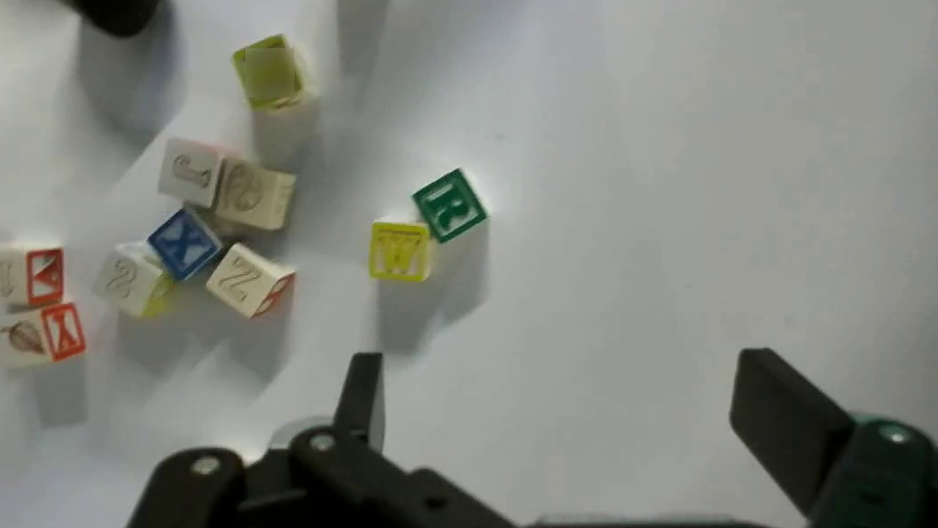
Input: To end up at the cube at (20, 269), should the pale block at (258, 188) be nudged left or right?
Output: left
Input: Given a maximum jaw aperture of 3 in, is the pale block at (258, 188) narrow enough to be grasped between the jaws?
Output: yes
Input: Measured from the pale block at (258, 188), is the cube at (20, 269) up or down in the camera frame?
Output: down
